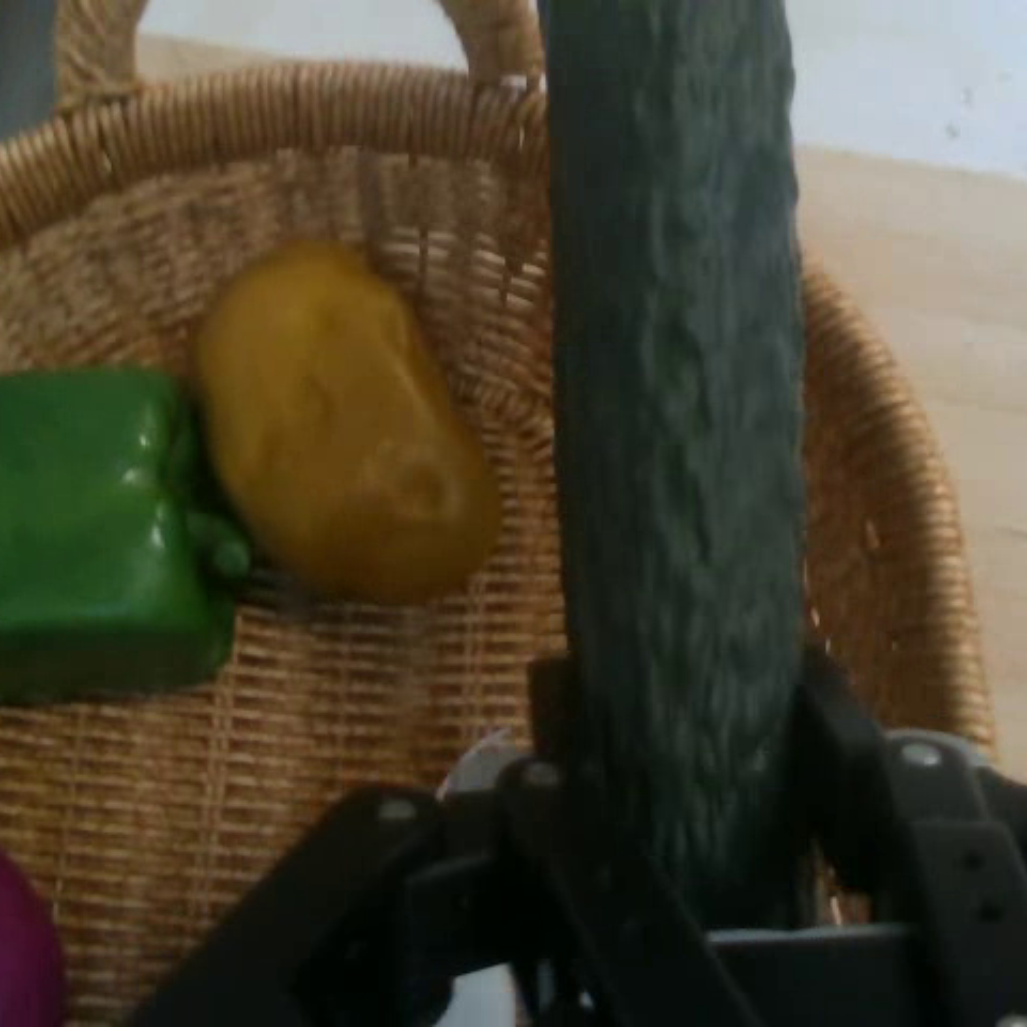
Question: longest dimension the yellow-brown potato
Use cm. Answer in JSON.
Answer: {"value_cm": 8.5}

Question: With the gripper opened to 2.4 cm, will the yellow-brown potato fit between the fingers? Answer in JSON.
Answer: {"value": false}

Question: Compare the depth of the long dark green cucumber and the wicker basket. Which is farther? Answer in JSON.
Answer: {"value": "wicker basket"}

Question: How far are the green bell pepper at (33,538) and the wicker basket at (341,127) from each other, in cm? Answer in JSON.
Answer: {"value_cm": 11.4}

